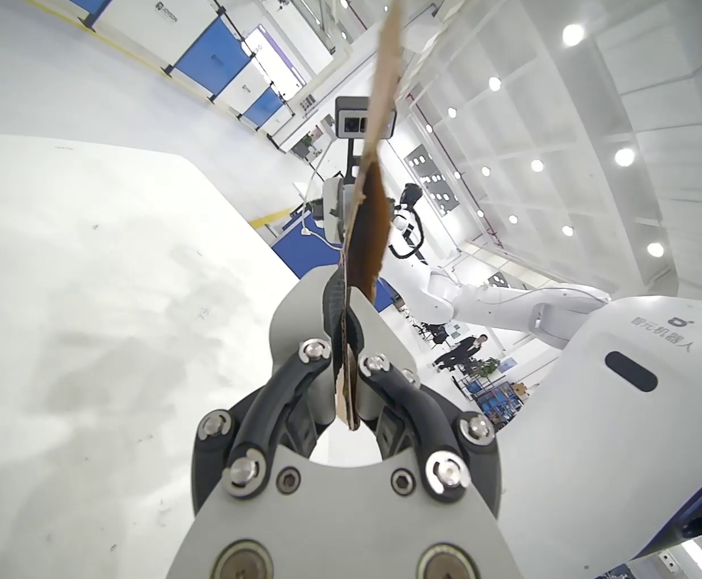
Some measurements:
<question>Compute the depth of the point at <108, 476> in camera coordinates.
a) 0.38 m b) 0.04 m c) 0.18 m d) 0.09 m</question>
<answer>c</answer>
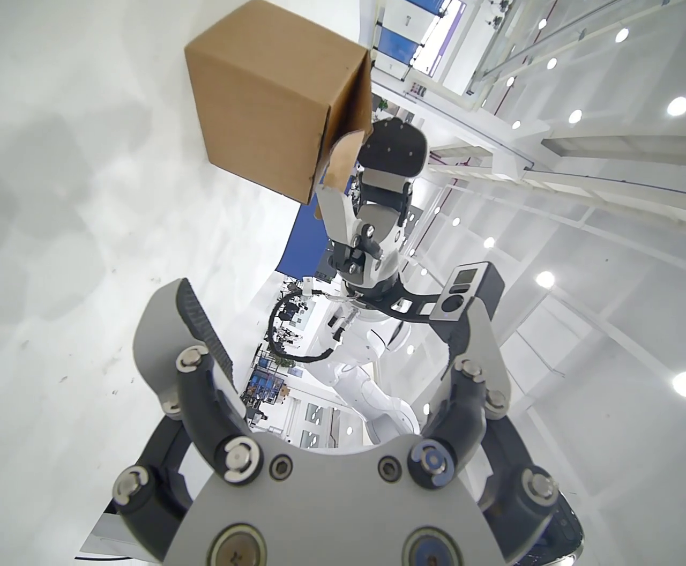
<question>Compute the depth of the carton at pixel <263, 103> in camera coordinates.
a) 0.27 m b) 0.13 m</question>
<answer>b</answer>
